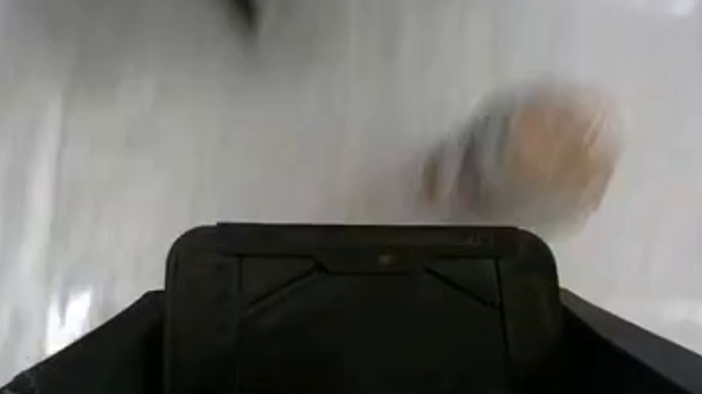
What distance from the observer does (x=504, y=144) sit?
6.66 inches

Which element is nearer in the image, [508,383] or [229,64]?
[508,383]

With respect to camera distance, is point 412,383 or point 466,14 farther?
point 466,14

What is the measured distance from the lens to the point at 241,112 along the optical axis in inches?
8.58

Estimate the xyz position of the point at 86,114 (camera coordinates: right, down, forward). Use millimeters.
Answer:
(-86, -27, 205)

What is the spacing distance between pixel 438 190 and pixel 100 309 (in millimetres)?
118

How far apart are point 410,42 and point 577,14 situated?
0.235ft

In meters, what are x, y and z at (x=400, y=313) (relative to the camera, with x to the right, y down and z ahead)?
(0.007, 0.016, 0.090)

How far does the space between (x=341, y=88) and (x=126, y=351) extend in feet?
0.530

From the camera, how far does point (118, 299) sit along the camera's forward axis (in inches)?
7.66

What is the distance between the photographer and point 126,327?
3.45 inches

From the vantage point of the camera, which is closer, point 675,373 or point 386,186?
point 675,373

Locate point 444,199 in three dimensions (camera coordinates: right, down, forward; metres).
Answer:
(0.032, 0.001, 0.227)

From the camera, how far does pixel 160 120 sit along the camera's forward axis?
0.690 feet

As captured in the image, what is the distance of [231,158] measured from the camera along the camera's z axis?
213mm

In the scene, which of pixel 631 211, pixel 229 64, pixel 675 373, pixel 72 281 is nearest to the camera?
pixel 675 373

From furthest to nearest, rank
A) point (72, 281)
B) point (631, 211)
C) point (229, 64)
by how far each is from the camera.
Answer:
point (631, 211)
point (229, 64)
point (72, 281)

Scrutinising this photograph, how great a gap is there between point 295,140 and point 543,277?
13.7 cm

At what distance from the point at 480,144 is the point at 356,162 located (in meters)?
0.052

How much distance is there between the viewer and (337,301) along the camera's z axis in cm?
8.9

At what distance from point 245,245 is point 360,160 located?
138mm

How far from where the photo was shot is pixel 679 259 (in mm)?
247

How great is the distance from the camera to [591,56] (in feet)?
0.847
